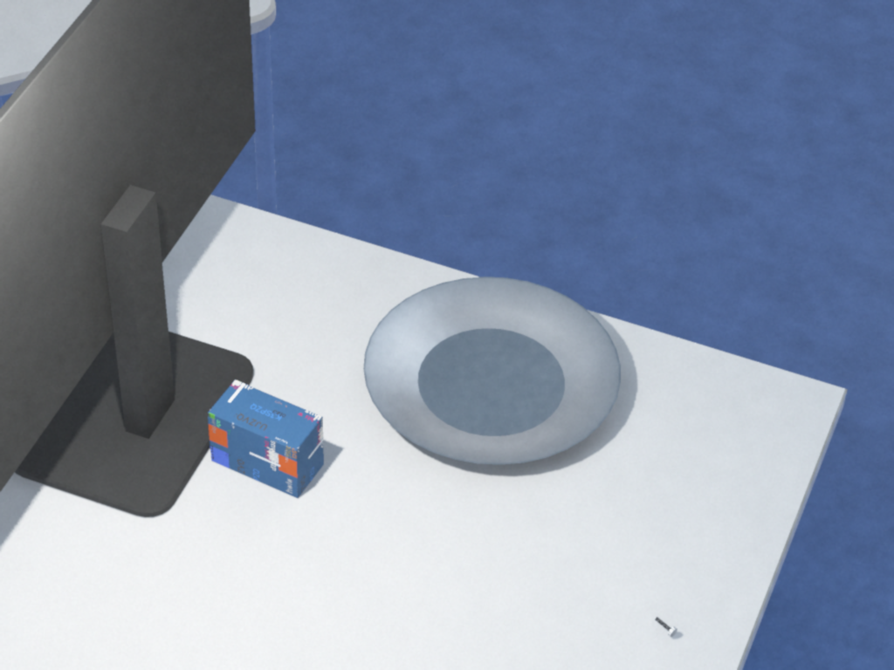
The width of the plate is 0.8ft.
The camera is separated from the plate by 7.0ft.
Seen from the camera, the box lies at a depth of 6.5ft.
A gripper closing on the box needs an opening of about 0.3ft.
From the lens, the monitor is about 6.2ft away.
